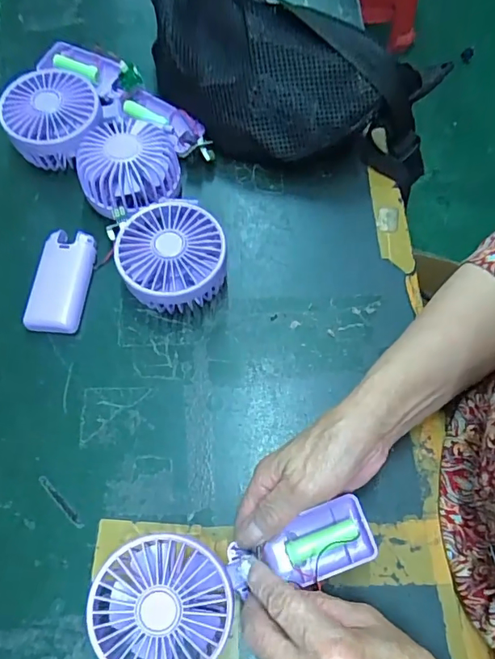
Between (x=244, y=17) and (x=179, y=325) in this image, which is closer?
(x=179, y=325)

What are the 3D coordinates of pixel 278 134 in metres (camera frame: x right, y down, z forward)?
(0.027, -0.166, 0.449)

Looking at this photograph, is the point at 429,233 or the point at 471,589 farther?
the point at 429,233

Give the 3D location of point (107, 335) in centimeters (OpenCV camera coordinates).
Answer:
(-11.7, 0.8, 40.6)

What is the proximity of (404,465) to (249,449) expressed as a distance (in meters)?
0.119

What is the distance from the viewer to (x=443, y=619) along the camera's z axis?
0.975 ft

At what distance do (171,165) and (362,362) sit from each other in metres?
0.242

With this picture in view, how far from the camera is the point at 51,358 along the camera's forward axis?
0.398 m

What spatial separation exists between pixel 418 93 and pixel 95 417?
0.402m

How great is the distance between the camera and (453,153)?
1.624 meters

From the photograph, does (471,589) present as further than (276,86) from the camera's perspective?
No

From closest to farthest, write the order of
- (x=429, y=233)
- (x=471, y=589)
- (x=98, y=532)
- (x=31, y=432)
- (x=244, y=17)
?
(x=471, y=589)
(x=98, y=532)
(x=31, y=432)
(x=244, y=17)
(x=429, y=233)

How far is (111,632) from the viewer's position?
0.862 feet

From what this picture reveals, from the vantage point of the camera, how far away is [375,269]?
16.91 inches

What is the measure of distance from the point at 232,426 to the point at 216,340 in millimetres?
75

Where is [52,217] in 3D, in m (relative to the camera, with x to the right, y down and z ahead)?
(-0.182, -0.099, 0.469)

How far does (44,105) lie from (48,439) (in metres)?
0.300

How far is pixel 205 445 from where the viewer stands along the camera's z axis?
357 millimetres

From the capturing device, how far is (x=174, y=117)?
49.3cm

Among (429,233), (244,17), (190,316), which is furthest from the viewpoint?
(429,233)

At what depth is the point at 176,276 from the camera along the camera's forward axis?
0.395 meters

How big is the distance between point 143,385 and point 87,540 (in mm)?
123

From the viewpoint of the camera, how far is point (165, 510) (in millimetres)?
335
